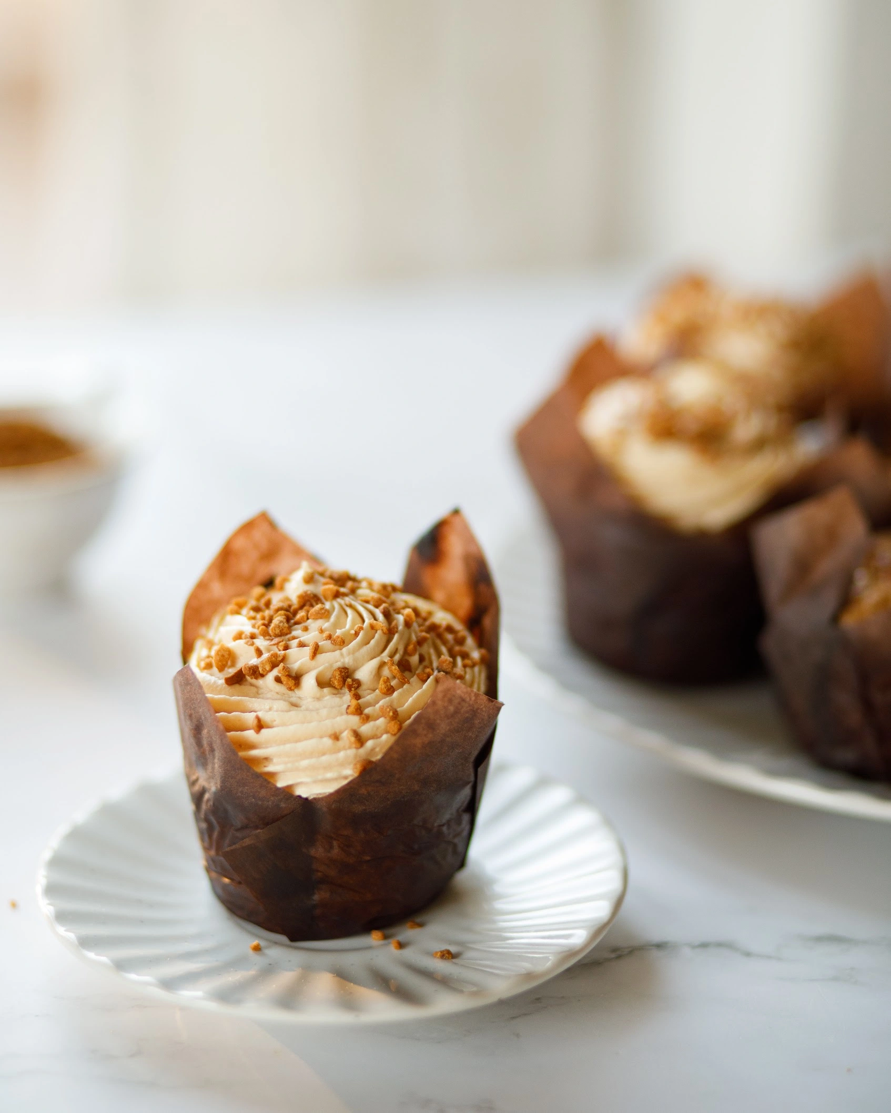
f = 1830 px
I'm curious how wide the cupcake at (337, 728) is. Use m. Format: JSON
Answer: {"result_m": 0.079}
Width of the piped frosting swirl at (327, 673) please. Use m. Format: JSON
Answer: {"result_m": 0.068}
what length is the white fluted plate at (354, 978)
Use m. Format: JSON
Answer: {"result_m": 0.143}
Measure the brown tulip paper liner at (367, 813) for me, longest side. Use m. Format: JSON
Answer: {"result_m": 0.111}
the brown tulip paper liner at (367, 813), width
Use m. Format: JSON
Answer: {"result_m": 0.076}
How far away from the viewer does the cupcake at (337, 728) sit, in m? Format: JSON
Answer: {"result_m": 0.454}
